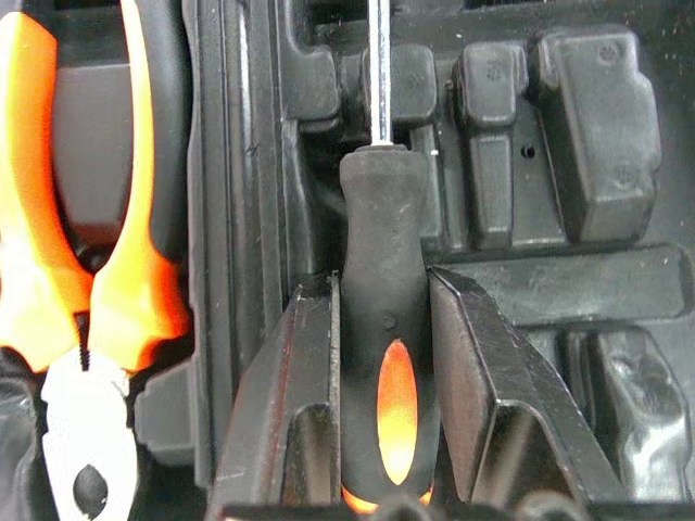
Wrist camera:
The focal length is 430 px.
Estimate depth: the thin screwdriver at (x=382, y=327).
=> 97 millimeters.
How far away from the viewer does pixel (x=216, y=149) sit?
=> 94 millimeters.
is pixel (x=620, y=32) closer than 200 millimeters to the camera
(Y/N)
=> Y.
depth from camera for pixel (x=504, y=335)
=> 91 millimeters.
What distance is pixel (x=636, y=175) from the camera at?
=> 94 millimeters.
